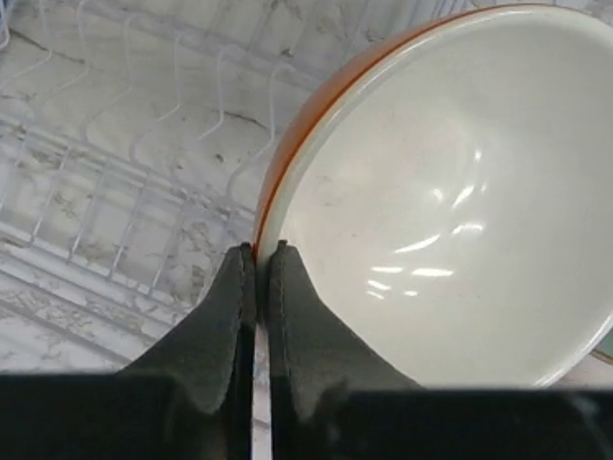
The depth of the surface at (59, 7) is 17.4 inches.
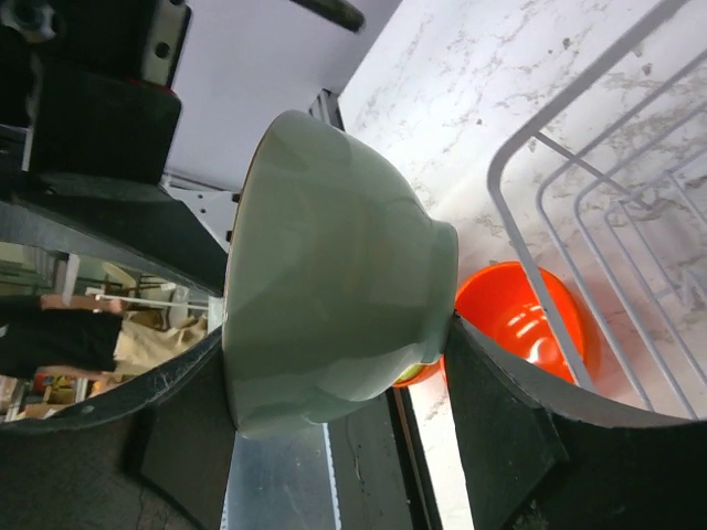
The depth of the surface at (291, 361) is 4.5 inches.
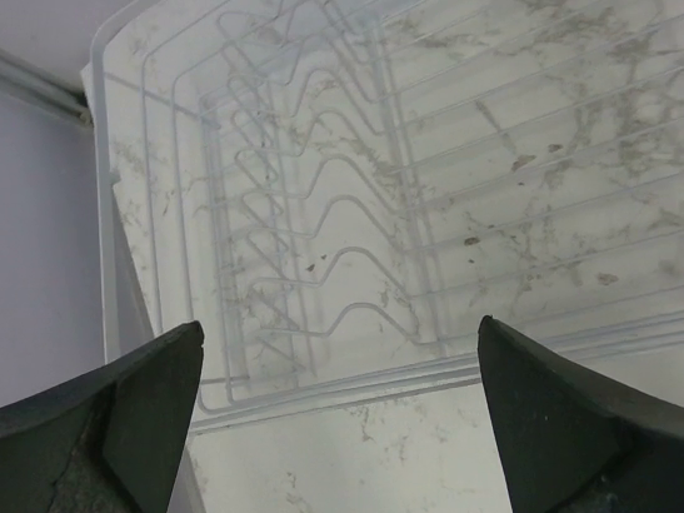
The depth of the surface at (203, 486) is 15.7 inches.
